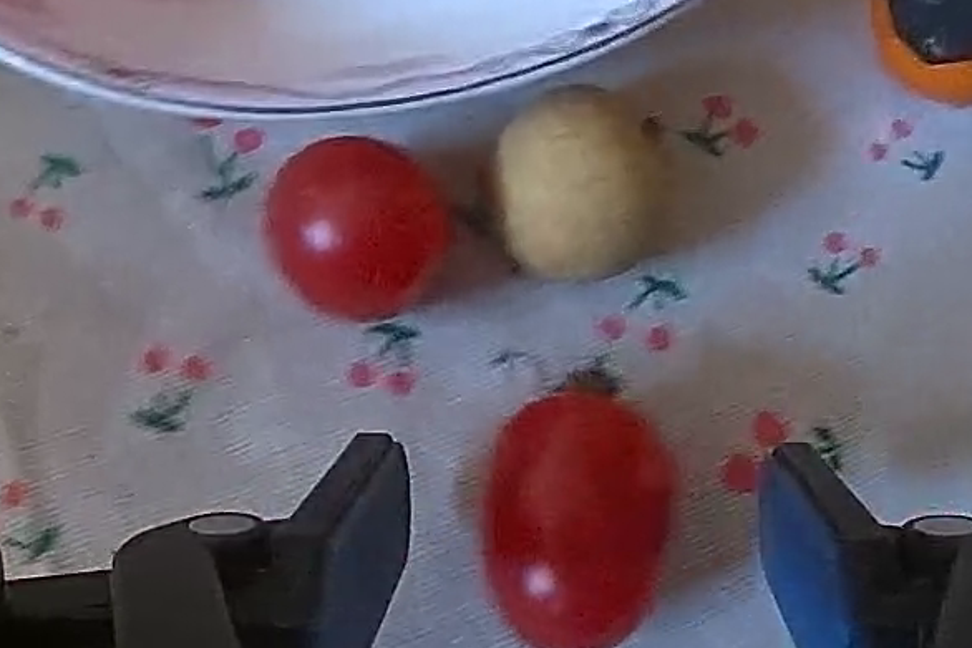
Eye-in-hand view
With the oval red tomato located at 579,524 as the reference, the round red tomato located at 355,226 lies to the left in the picture.
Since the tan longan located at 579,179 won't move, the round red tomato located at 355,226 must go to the right in the image to meet it.
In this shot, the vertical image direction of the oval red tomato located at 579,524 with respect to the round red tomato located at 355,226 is down.
